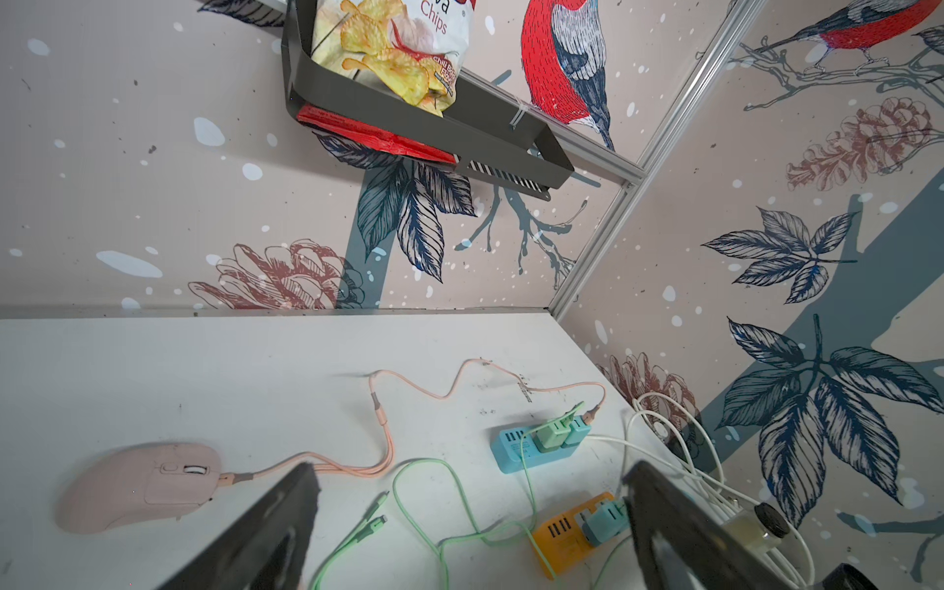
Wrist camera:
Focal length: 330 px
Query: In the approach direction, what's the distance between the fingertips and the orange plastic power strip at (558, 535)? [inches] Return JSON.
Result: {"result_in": 7.1}
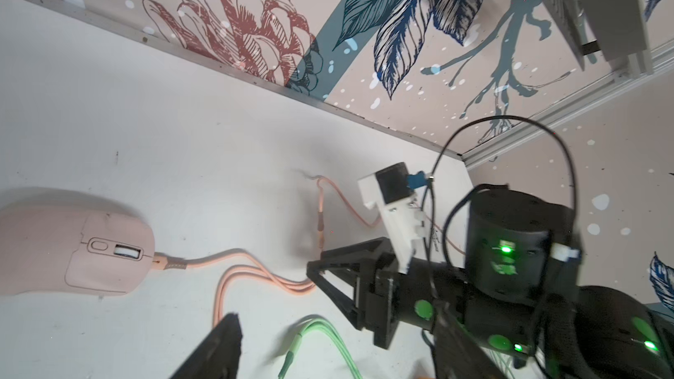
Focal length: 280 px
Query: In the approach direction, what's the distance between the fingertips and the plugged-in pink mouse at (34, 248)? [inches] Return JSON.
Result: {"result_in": 3.2}
